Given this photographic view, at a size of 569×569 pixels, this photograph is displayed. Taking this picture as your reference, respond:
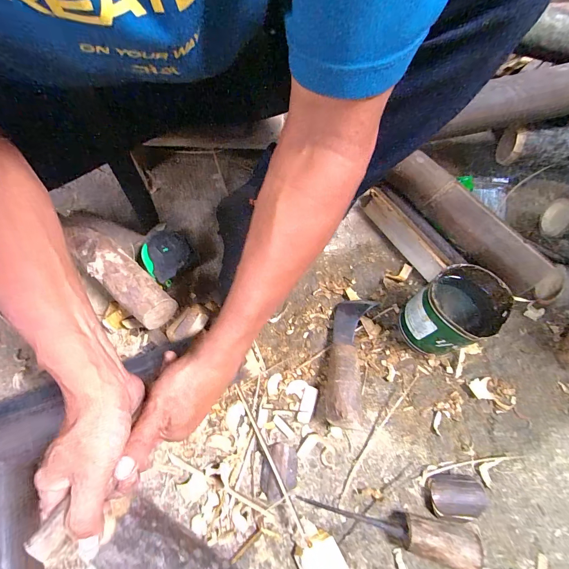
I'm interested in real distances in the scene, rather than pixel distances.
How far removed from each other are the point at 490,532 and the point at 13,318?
56.9cm

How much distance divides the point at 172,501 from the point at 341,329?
0.321 metres

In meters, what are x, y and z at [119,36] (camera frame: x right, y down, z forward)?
(-0.098, -0.147, 0.180)

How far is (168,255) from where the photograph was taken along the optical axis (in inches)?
18.93

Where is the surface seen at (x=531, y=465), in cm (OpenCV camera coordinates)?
(33.2, 24.4, 41.1)

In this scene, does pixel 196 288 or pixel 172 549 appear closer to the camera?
pixel 172 549

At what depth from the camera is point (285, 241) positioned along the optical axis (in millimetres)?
270

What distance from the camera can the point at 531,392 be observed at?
449 mm

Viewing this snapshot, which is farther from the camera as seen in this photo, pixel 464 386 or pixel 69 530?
pixel 464 386

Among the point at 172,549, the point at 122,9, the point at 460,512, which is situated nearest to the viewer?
the point at 122,9

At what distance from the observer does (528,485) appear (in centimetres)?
40.1

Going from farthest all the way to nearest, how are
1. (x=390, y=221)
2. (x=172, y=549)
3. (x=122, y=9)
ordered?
(x=390, y=221), (x=172, y=549), (x=122, y=9)

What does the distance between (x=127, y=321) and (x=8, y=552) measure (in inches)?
10.53

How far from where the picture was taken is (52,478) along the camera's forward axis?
0.248 m

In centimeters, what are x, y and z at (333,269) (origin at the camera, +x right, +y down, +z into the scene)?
(8.5, -2.6, 52.7)

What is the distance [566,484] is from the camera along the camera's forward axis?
0.402 meters

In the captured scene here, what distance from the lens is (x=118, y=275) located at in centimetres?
43.4

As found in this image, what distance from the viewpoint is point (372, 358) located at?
1.523ft

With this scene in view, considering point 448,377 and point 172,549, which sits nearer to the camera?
point 172,549

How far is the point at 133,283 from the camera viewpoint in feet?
1.390

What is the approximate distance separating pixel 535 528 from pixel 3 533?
0.612 meters

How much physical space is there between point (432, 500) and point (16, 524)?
477mm

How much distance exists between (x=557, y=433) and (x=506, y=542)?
0.161 metres
